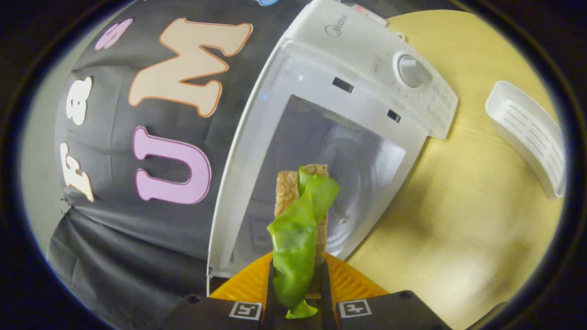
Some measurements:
<question>In this photo, does point (366, 267) lie less than 13cm from the point the shot was taken from? Yes or no?</question>
<answer>no</answer>
<question>How long would a straight line from point (206, 119) to point (310, 216) be in centimetres? Just the number.</question>
<answer>49</answer>
<question>Work out whether point (292, 188) or point (152, 216) is the more distant one.</question>
<answer>point (152, 216)</answer>
<question>Estimate how far from the lens point (206, 119) is. (in centimetres) Just the number.</question>
<answer>47</answer>
<question>In terms of distance from the camera, by what margin does point (346, 58) exceed point (310, 216) in centimetres? Just the number.</question>
<answer>2</answer>
<question>Quick one: depth of point (412, 232) in centimetres? Just the number.</question>
<answer>21</answer>
<question>Tell me how far it is between point (346, 58) and point (412, 232). (in centimetres) Just the number.</question>
<answer>26</answer>
